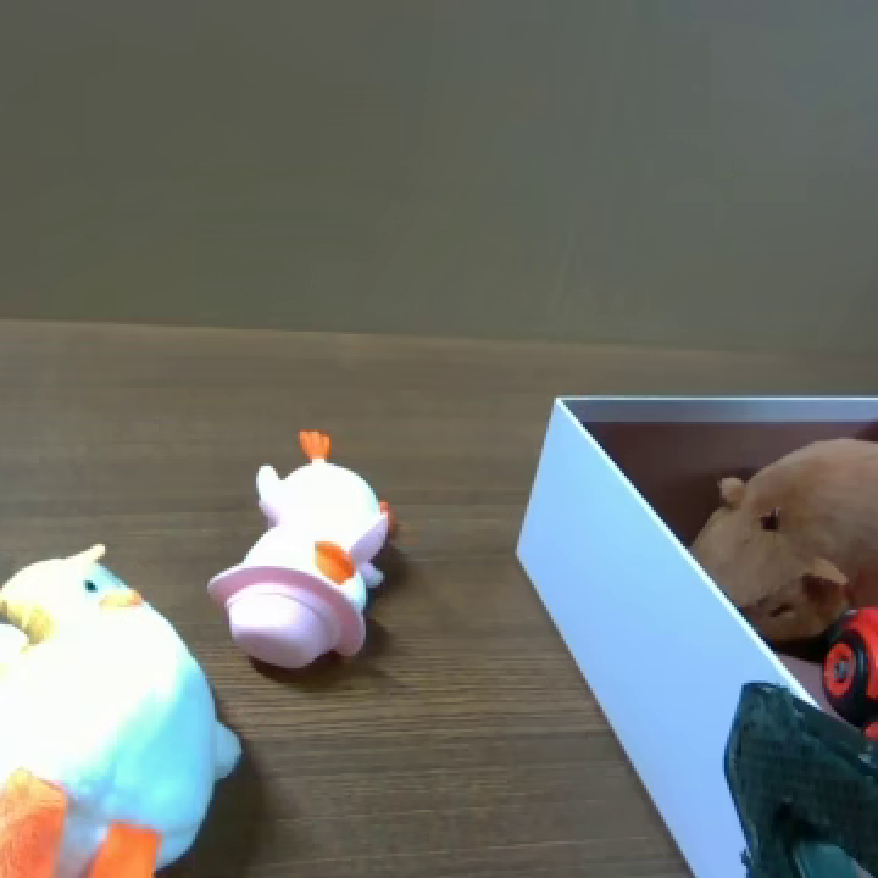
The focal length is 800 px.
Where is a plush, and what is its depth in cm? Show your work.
Pixel: (825, 535)
Edge pixels: (797, 450), (862, 606)
Span in the image = sqrt((862 - 797)^2 + (606 - 450)^2) = 169 px
Physical span ≈ 6.9 cm
Depth = focal length * physical span / span in the image = 800 * 6.9 / 169 = 32.7 cm
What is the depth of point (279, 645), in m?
0.304
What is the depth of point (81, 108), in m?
0.529
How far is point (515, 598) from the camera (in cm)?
37.6
